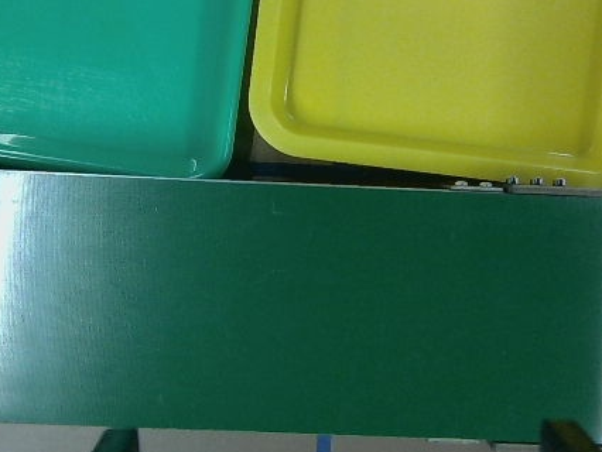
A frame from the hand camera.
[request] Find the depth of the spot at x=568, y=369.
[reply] 39.6 centimetres
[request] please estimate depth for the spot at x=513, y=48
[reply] 44.7 centimetres
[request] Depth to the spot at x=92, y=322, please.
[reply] 38.7 centimetres
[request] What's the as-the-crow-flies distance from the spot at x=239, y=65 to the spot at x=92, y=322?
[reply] 18.4 centimetres
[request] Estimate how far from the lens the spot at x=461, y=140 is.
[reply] 45.1 centimetres
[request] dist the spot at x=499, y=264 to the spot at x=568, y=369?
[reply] 7.5 centimetres
